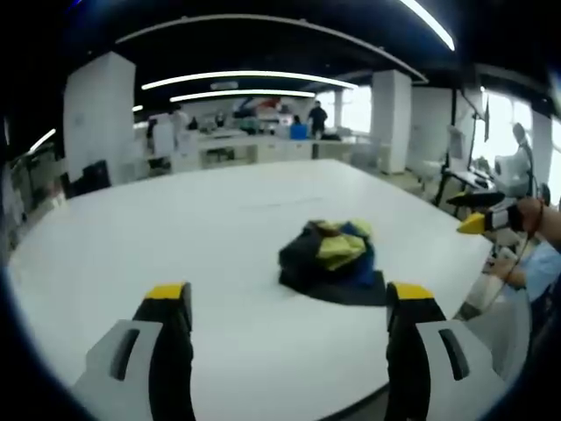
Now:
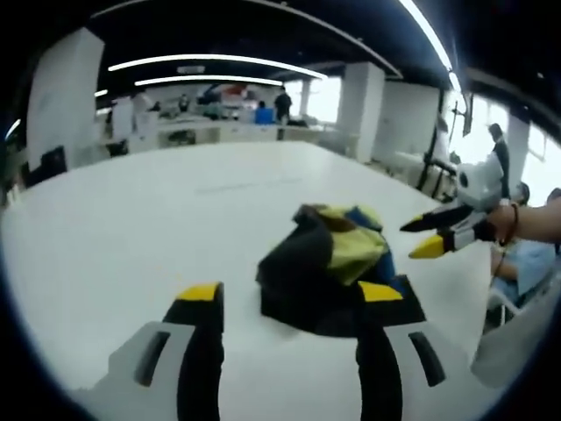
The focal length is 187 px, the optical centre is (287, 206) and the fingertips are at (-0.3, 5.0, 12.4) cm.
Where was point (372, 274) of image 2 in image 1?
[352, 265]
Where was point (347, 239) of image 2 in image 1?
[332, 241]
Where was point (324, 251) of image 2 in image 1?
[313, 247]
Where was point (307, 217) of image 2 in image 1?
[306, 228]
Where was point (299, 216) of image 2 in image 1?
[305, 227]
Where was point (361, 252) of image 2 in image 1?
[339, 249]
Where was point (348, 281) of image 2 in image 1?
[332, 268]
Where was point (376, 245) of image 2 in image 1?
[352, 246]
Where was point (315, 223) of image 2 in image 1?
[310, 231]
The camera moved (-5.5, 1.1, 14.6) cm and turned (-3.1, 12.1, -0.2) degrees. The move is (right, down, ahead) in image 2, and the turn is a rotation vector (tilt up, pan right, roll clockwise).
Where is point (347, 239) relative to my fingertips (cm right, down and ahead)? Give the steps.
Same point in image 1: (332, 241)
Lens distortion: small
Without the rotation = (332, 241) rotated by (3.1, -12.1, 0.2) degrees = (291, 230)
Shift in x = 291 - 347 = -56 px
Pixels from centre = 291 - 287 = 4 px
Depth = (focal length * move right - pixels from centre * move ahead) / shift = (187 * (-5.5) - 4 * 14.6) / (-56) = (-1028.5 - 58.4) / (-56) = -1086.9 / (-56) = 19.4 cm
Right of the camera ≈ 6.6 cm
Down from the camera ≈ 3.6 cm
From the fingertips = (right, down, depth) - fingertips = (6.6, 3.6, 19.4) - (-0.3, 5.0, 12.4) = (6.9, -1.4, 7.0) cm
Between the fingers? no
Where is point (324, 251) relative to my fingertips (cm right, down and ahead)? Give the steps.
Same point in image 1: (313, 247)
Lens distortion: small
Without the rotation = (313, 247) rotated by (3.1, -12.1, 0.2) degrees = (273, 236)
Shift in x = 273 - 324 = -51 px
Pixels from centre = 273 - 287 = -14 px
Depth = (focal length * move right - pixels from centre * move ahead) / shift = (187 * (-5.5) - (-14) * 14.6) / (-51) = (-1028.5 - (-204.4)) / (-51) = -824.1 / (-51) = 16.2 cm
Right of the camera ≈ 3.4 cm
Down from the camera ≈ 4.1 cm
From the fingertips = (right, down, depth) - fingertips = (3.4, 4.1, 16.2) - (-0.3, 5.0, 12.4) = (3.7, -0.9, 3.8) cm
Between the fingers? no
